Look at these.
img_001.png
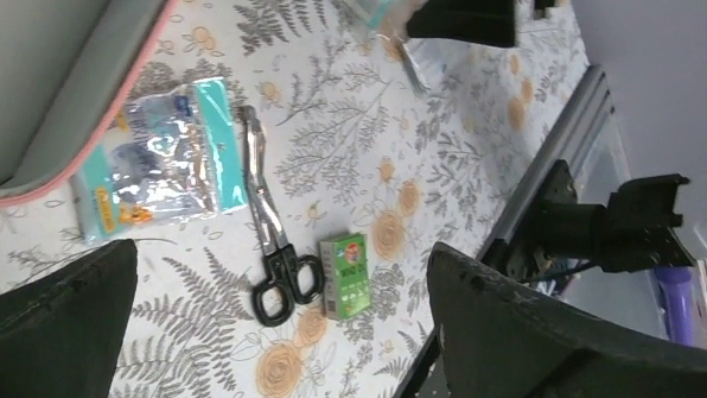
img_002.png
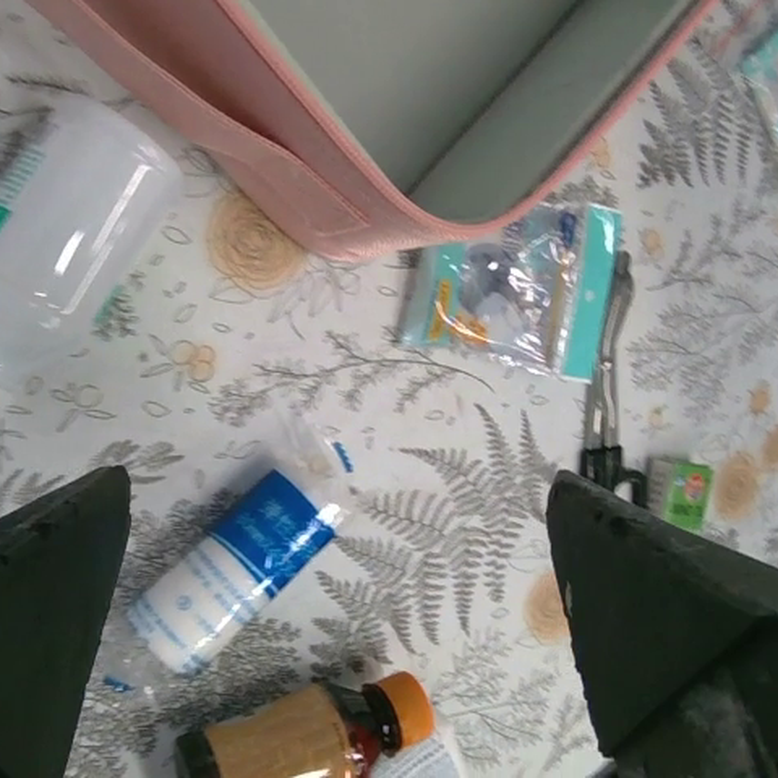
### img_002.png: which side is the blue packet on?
Right.

